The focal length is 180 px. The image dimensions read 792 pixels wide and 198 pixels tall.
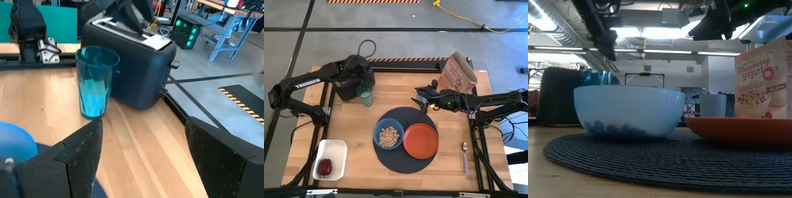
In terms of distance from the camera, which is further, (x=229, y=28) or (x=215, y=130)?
(x=229, y=28)

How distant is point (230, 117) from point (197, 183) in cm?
194.8

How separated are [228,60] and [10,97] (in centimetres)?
376.9

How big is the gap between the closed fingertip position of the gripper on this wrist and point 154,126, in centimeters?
35.8

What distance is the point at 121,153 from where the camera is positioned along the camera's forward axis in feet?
1.240

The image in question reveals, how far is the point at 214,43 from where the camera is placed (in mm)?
3560

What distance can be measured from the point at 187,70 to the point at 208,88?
495 mm

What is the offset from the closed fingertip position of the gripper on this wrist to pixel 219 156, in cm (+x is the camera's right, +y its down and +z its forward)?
(3.0, 0.5, -3.5)

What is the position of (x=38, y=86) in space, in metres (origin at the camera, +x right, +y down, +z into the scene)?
(-0.263, -0.036, 0.492)

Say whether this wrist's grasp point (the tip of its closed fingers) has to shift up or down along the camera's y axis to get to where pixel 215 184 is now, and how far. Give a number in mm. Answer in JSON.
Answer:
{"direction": "down", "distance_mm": 19}

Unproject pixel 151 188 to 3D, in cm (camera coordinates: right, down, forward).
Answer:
(3.5, 16.6, 33.3)

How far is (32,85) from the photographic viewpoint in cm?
48.8

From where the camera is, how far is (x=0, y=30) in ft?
4.788

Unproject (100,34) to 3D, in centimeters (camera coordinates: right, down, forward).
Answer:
(-7.7, -15.4, 42.7)

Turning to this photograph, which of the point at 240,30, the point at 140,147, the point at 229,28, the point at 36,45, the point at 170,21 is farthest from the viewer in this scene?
the point at 170,21

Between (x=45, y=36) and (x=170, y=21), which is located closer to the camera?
(x=45, y=36)

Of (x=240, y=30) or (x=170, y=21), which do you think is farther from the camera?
(x=170, y=21)

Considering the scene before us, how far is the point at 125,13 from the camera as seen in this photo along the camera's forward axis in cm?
31.0

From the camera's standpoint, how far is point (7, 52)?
58.3 cm

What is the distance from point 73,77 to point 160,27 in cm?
404.6

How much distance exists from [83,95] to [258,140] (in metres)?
2.021

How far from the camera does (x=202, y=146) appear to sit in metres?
0.087

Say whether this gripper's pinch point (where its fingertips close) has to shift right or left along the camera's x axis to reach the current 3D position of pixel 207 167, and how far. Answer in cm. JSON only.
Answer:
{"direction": "right", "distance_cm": 2.9}

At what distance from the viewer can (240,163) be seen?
63mm

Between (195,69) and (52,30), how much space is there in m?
2.178

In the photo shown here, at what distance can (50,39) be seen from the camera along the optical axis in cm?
64.3

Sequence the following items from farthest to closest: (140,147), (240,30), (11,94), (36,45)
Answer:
1. (240,30)
2. (36,45)
3. (11,94)
4. (140,147)
